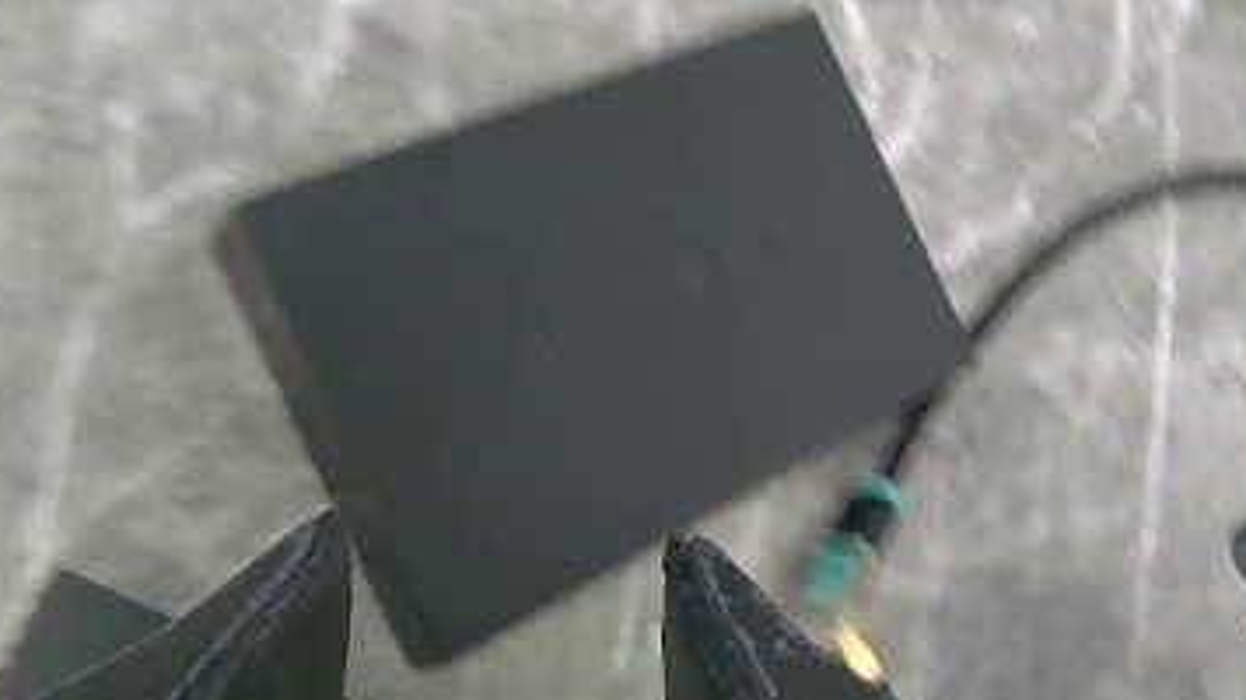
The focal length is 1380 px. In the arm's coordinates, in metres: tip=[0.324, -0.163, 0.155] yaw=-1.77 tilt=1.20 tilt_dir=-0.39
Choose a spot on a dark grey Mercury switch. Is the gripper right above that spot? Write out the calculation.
Dark grey Mercury switch: at (551, 327)
Spot straight below the gripper: (215, 654)
Gap right in the picture ≈ 0.059 m
Gap up in the picture ≈ 0.070 m
Picture right, in the arm's axes = (cos(yaw), sin(yaw)) = (cos(-1.77), sin(-1.77)) = (-0.198, -0.980)
Picture up, in the arm's axes = (-sin(yaw), cos(yaw)) = (0.980, -0.198)
Move = gap right × picture right + gap up × picture up = 0.059 × (-0.198, -0.980) + 0.070 × (0.980, -0.198) = (0.057, -0.072) m
Target = tip + move = (0.324, -0.163) + (0.057, -0.072) = (0.381, -0.235) m
Length of the move = √(0.057² + (-0.072)²) = 0.092 m
Lined up (within 0.02 m)? 0.092 ≥ 0.02, so no
